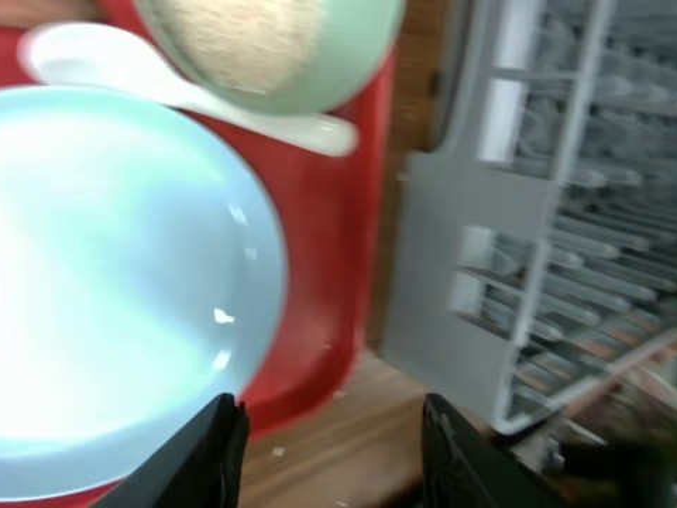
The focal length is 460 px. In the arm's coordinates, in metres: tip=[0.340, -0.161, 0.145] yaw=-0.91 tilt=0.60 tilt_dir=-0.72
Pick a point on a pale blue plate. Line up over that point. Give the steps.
Pale blue plate: pixel (83, 249)
Spot straight below the gripper: (151, 233)
Offset right in the image ≈ -0.030 m
Offset up in the image ≈ -0.002 m
Image right, in the arm's axes = (cos(yaw), sin(yaw)) = (cos(-0.91), sin(-0.91)) = (0.614, -0.790)
Image up, in the arm's axes = (-sin(yaw), cos(yaw)) = (0.790, 0.614)
Move = offset right · image right + offset up · image up = -0.030 · (0.614, -0.790) + (-0.002) · (0.790, 0.614) = (-0.020, 0.022) m
Target = tip + move = (0.340, -0.161) + (-0.020, 0.022) = (0.320, -0.139) m
Distance to move = √((-0.020)² + 0.022²) = 0.030 m
Lined up already (within 0.02 m)? 0.030 ≥ 0.02, so no
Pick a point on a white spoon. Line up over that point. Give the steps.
White spoon: pixel (74, 54)
Spot straight below the gripper: (151, 233)
Offset right in the image ≈ -0.022 m
Offset up in the image ≈ 0.076 m
Image right, in the arm's axes = (cos(yaw), sin(yaw)) = (cos(-0.91), sin(-0.91)) = (0.614, -0.790)
Image up, in the arm's axes = (-sin(yaw), cos(yaw)) = (0.790, 0.614)
Move = offset right · image right + offset up · image up = -0.022 · (0.614, -0.790) + 0.076 · (0.790, 0.614) = (0.047, 0.064) m
Target = tip + move = (0.340, -0.161) + (0.047, 0.064) = (0.387, -0.097) m
Distance to move = √(0.047² + 0.064²) = 0.079 m
Lined up already (within 0.02 m)? 0.079 ≥ 0.02, so no
